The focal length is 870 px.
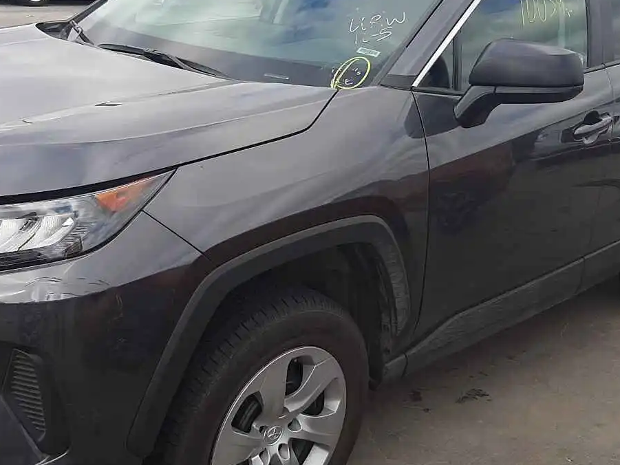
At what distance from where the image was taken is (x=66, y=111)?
2209 mm

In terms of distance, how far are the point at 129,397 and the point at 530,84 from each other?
146 centimetres

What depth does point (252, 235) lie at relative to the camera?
6.90 ft

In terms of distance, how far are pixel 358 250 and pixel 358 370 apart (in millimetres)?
358

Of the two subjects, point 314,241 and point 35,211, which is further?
point 314,241

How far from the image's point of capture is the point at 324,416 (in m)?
2.50

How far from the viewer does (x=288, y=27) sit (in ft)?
9.59

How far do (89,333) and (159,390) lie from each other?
0.24 m

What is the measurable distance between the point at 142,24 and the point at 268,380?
157cm

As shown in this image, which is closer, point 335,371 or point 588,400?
point 335,371

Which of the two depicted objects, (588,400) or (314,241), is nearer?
(314,241)

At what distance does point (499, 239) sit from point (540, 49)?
0.66 metres

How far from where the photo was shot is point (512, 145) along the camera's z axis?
290 centimetres

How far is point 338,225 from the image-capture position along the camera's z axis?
233 cm

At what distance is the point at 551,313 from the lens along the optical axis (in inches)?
172

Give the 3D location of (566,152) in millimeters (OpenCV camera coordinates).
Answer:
(902, -285, 3151)

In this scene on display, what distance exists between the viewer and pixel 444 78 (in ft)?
8.94

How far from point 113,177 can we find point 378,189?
31.5 inches

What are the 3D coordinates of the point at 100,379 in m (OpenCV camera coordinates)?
(-0.46, 0.32, 1.90)

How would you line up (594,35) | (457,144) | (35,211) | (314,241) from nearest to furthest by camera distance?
(35,211)
(314,241)
(457,144)
(594,35)

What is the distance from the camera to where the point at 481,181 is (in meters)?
2.79

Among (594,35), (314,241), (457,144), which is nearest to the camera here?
(314,241)

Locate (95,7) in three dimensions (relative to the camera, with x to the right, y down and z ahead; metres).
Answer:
(-0.90, -0.95, 3.59)
